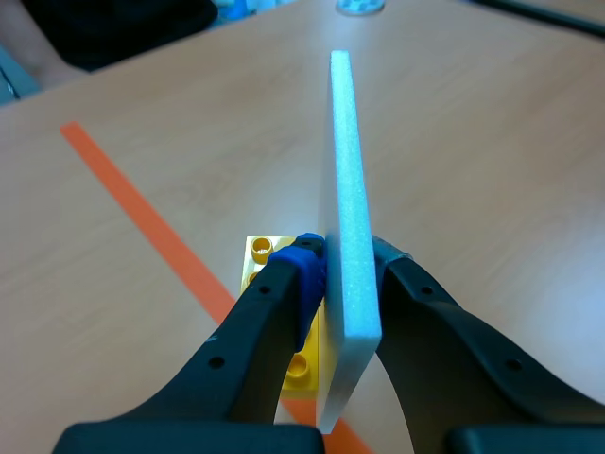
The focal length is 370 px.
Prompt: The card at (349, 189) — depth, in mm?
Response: Its depth is about 89 mm.

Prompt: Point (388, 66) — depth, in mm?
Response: Its depth is about 415 mm.

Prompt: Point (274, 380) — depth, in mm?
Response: Its depth is about 86 mm.

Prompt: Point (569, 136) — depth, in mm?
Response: Its depth is about 334 mm.

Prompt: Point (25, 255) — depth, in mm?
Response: Its depth is about 275 mm.

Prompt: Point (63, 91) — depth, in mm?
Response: Its depth is about 409 mm.

